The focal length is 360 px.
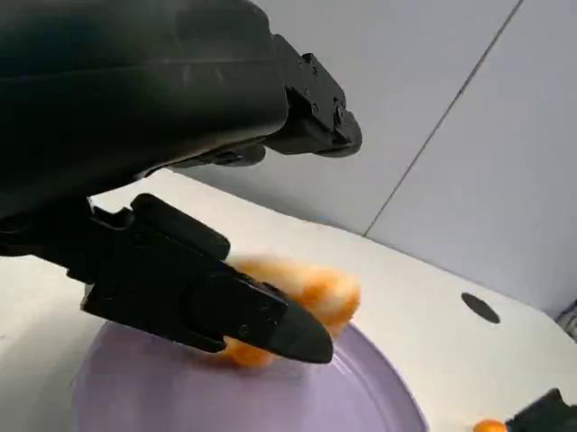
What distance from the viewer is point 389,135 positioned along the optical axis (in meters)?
0.41

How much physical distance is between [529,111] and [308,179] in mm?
252

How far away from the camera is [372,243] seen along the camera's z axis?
47.3 cm

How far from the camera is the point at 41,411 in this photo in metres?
0.16

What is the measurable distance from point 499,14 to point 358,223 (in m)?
0.27

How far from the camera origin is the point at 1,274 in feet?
0.69

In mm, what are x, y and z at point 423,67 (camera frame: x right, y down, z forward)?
(136, -159, 370)

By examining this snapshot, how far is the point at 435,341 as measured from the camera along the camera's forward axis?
0.34m

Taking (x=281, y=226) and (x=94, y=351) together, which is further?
(x=281, y=226)

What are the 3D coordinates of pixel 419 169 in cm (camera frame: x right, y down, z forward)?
(15.0, -5.7, 42.0)

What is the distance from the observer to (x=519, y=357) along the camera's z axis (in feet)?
1.24

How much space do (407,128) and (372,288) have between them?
0.605ft

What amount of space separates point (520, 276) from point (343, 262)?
0.26m

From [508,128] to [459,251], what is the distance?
0.17 meters

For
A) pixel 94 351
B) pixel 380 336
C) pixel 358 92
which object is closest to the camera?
pixel 94 351

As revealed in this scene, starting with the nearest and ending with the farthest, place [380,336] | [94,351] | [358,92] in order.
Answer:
[94,351] → [380,336] → [358,92]

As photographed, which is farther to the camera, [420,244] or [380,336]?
[420,244]

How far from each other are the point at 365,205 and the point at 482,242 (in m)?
0.16

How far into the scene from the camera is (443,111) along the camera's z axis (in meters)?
0.39

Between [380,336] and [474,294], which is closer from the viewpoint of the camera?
[380,336]

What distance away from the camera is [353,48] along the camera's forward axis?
14.61 inches

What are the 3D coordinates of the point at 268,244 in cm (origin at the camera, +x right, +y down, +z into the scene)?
(-2.6, 2.8, 36.7)

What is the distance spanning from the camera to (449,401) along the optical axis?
0.27 metres
